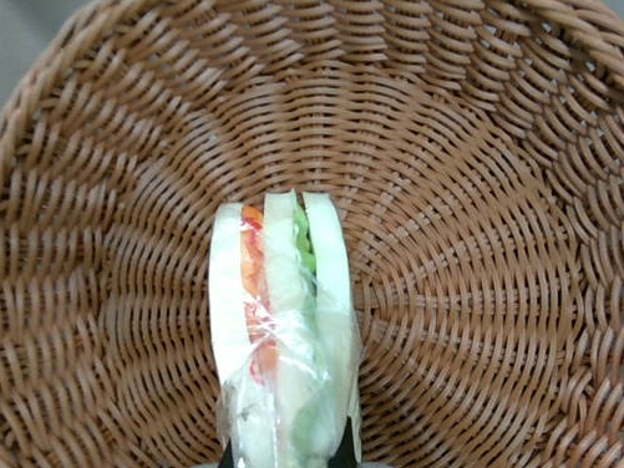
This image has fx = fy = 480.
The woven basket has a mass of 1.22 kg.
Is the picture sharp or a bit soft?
A bit soft
What's the camera depth reading for the spot at pixel (x=531, y=449)?
around 19.9 cm
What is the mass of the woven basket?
1.22 kg
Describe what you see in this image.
A sandwich in clear plastic wrap, with orange and green fillings between white layers, is in a round brown woven basket.
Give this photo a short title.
Wrapped Sandwich in a Wicker Basket
How far from the camera would you say the spot at pixel (x=340, y=80) is?
around 22.0 cm
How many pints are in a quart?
2 pints
